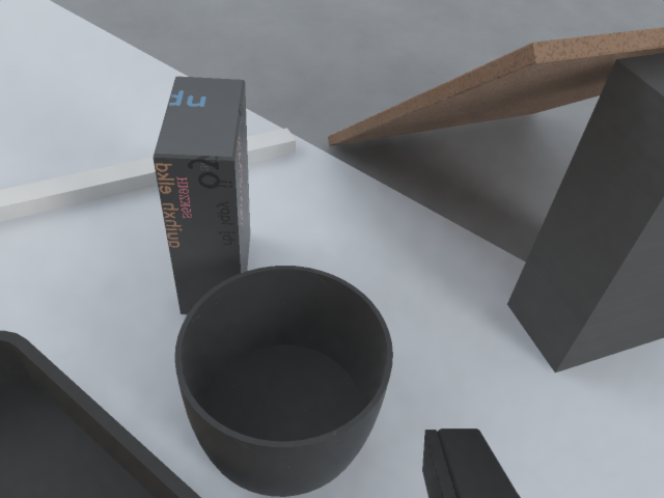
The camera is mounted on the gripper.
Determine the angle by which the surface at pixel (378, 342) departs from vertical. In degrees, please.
1
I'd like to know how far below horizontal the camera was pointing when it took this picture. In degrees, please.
46
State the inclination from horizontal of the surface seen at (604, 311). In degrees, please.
90
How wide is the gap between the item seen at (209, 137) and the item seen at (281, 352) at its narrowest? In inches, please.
0.5
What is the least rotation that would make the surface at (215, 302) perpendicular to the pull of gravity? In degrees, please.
90
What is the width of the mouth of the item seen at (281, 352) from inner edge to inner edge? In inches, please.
2.3
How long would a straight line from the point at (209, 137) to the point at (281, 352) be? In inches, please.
3.2
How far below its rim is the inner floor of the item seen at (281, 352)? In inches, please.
1.5
